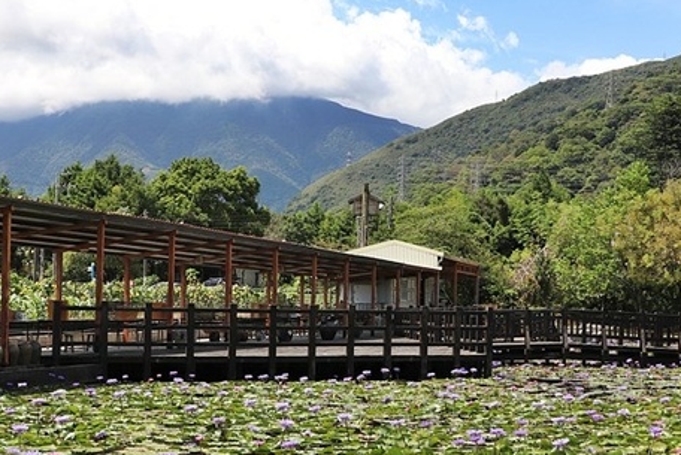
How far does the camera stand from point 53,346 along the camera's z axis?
49.0ft

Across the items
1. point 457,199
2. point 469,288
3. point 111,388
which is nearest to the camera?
point 111,388

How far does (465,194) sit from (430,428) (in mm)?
61212

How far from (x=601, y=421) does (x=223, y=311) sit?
7907 mm

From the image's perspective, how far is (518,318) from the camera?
2194cm

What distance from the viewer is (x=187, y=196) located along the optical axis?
66.6 metres

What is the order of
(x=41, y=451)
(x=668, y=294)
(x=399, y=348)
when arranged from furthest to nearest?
1. (x=668, y=294)
2. (x=399, y=348)
3. (x=41, y=451)

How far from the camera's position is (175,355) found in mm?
15719

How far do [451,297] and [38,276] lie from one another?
105 feet

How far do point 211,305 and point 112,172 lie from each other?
4279cm

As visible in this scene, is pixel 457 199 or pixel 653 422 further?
pixel 457 199

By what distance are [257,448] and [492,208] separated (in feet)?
185

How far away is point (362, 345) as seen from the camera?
18855mm

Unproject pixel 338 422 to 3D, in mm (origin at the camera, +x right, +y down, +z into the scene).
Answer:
(-20, 1828, 9538)

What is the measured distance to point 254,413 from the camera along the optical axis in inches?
407

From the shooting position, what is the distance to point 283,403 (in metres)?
11.0

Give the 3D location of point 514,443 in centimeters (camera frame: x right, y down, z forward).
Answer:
(139, 173, 815)

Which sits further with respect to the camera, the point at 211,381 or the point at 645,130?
the point at 645,130

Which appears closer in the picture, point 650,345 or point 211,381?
point 211,381

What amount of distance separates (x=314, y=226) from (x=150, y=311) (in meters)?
59.2

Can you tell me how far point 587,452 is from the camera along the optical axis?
774cm

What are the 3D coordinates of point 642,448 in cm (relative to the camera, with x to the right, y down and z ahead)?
(240, 175, 806)

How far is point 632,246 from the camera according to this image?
35959mm
